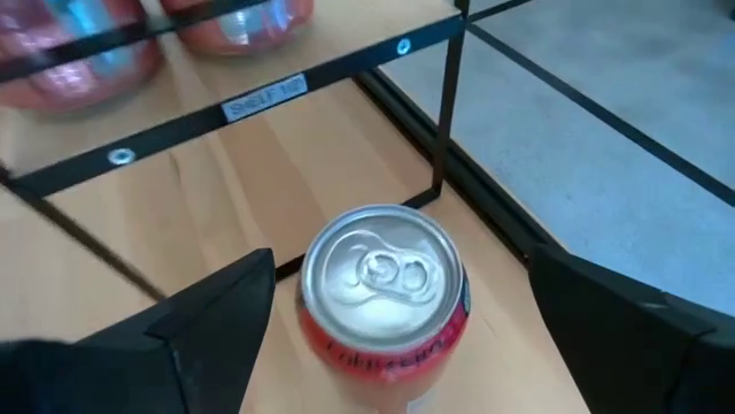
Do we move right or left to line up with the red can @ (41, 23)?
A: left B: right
A: left
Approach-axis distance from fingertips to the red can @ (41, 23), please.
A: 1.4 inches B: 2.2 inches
A: 1.4 inches
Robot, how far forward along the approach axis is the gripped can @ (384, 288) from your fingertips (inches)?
0.4 inches
